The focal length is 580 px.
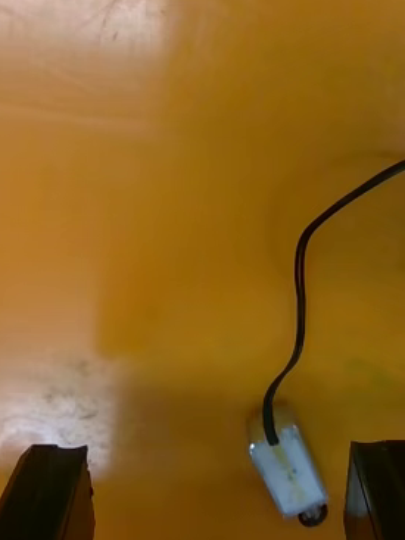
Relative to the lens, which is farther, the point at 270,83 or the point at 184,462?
the point at 184,462

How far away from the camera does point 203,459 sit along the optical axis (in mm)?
138

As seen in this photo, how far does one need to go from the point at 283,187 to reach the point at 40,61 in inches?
2.08

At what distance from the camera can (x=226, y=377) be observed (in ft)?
0.426

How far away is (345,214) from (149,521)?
0.085 m

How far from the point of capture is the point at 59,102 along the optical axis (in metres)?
0.109

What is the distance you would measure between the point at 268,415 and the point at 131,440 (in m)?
0.032

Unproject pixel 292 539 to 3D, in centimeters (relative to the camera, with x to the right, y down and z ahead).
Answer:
(2.2, 6.3, 14.6)

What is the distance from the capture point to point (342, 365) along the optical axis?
0.423 ft

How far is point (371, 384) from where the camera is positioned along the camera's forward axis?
131 millimetres

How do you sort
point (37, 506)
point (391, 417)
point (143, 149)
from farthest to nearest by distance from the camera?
1. point (391, 417)
2. point (143, 149)
3. point (37, 506)

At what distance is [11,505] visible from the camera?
9.2 cm

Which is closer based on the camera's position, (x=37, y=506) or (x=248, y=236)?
(x=37, y=506)

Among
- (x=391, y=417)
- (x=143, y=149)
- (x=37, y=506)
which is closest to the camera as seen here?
(x=37, y=506)

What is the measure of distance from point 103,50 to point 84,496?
3.09 inches

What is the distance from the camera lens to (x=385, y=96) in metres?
0.108

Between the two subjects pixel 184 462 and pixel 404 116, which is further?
pixel 184 462

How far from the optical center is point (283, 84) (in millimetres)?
107

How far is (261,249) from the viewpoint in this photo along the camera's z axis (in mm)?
119

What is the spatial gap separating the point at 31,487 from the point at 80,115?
0.213 ft

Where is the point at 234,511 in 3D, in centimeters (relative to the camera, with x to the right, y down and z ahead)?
(0.8, 5.6, 14.3)

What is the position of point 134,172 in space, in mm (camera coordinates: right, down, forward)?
(-13, -19, 114)
